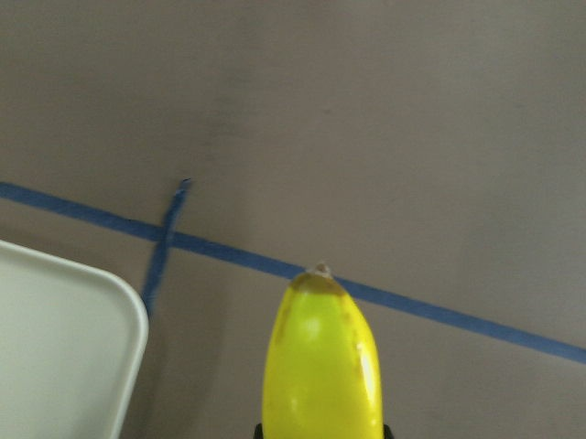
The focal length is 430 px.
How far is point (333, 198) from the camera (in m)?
0.283
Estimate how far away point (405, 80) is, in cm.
29.9
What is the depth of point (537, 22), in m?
0.320
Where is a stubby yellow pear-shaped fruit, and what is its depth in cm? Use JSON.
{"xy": [322, 375], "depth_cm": 16.1}
